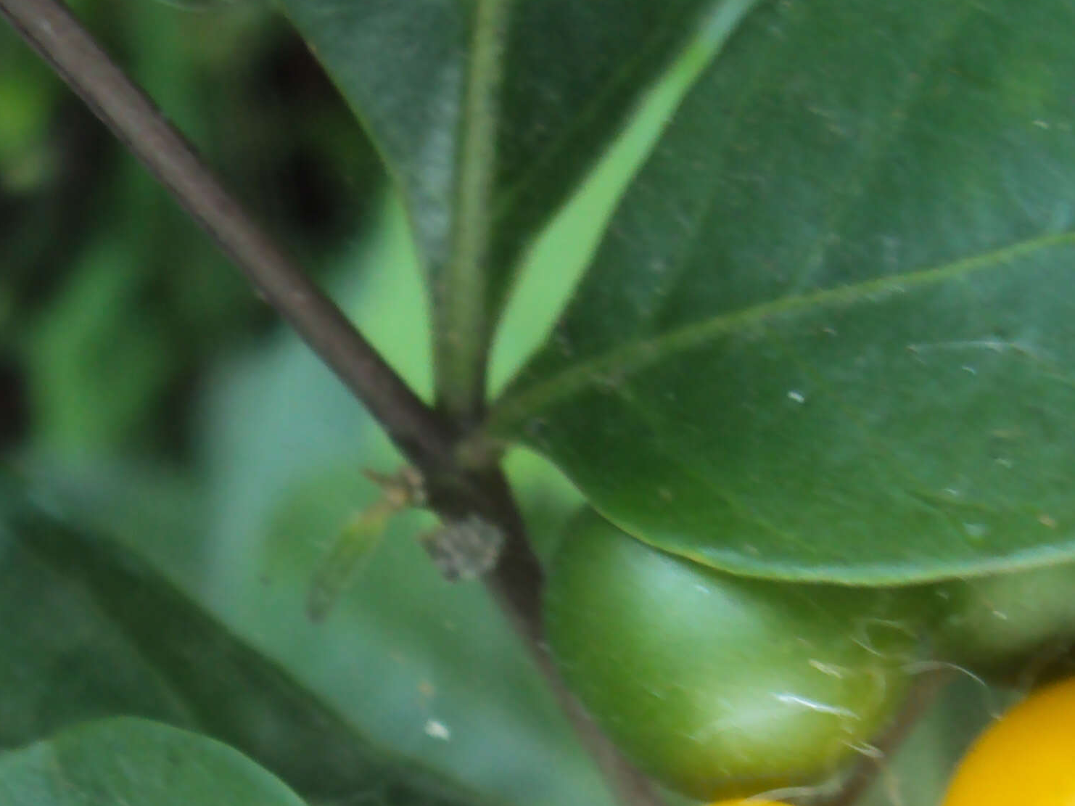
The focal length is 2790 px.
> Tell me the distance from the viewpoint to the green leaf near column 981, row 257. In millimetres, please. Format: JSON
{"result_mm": 83}
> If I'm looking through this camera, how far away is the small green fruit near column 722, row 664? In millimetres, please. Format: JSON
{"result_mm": 87}
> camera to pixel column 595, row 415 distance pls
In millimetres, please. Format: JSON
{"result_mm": 90}
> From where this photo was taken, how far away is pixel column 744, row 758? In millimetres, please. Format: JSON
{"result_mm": 88}
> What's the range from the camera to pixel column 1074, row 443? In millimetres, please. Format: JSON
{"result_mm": 80}
